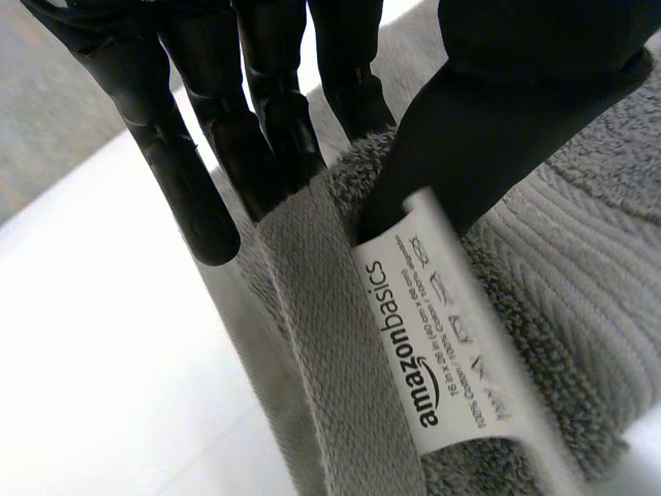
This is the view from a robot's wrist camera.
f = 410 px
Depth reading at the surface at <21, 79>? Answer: 49.8 cm.
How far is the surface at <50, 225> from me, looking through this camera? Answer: 47.1 cm.
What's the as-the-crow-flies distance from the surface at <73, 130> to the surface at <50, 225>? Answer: 15.7 cm.
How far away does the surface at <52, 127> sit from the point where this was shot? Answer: 53.5 cm.
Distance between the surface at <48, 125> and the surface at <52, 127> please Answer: 0.5 cm.
